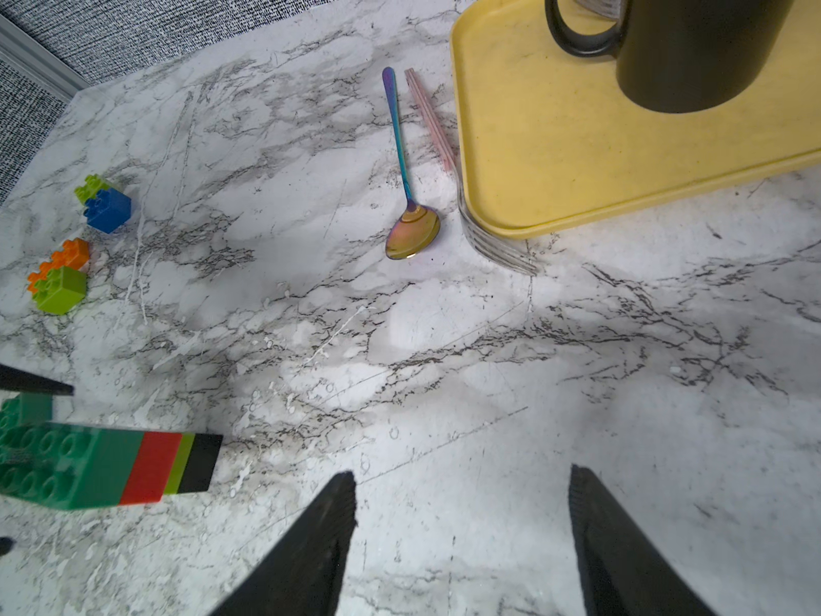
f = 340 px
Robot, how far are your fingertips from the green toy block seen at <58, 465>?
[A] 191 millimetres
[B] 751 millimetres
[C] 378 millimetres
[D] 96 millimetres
A

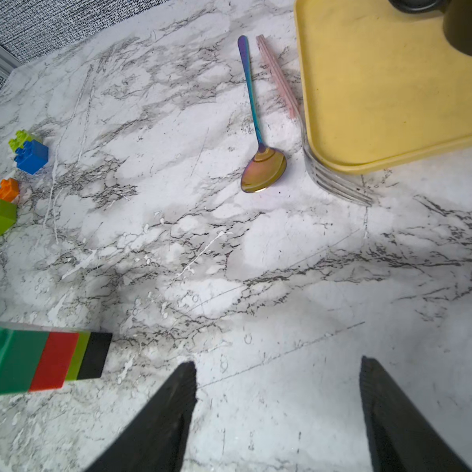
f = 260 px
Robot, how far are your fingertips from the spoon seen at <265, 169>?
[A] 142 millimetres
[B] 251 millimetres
A

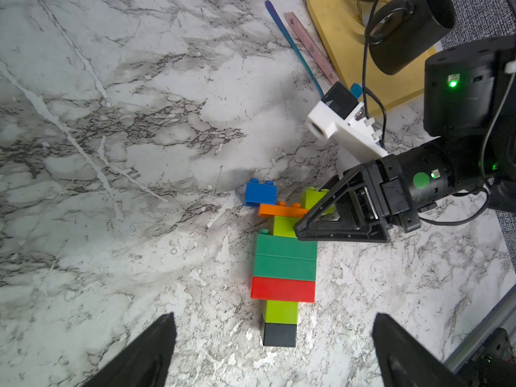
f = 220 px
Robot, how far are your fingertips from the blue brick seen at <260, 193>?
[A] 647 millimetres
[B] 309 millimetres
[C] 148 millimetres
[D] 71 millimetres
C

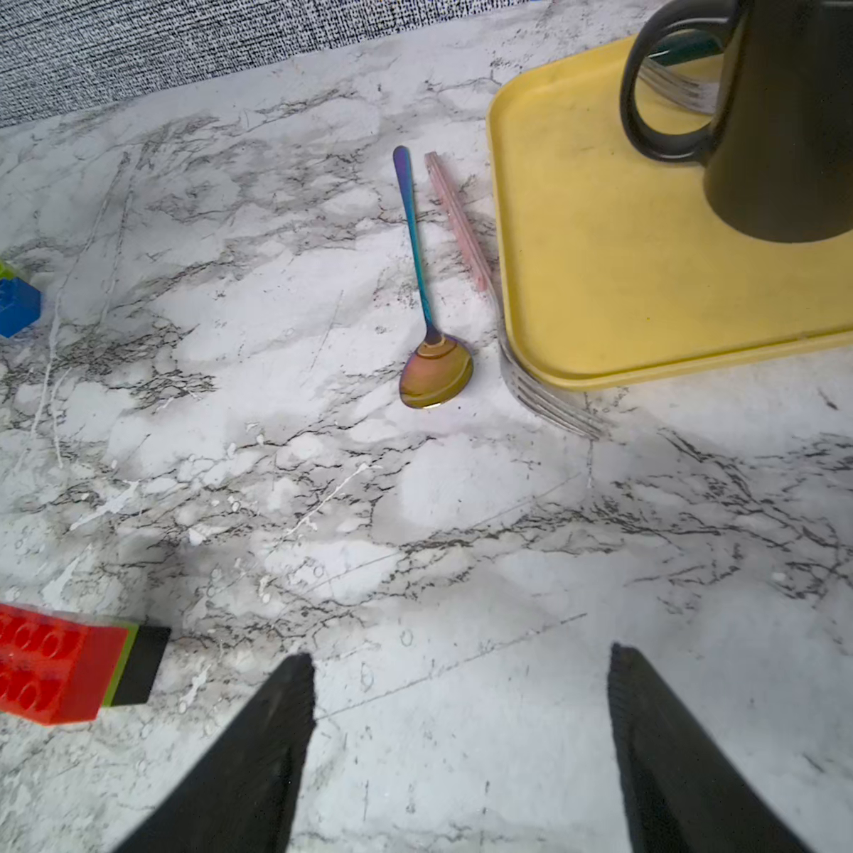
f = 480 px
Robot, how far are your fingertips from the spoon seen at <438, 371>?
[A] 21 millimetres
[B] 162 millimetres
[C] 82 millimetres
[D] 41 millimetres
B

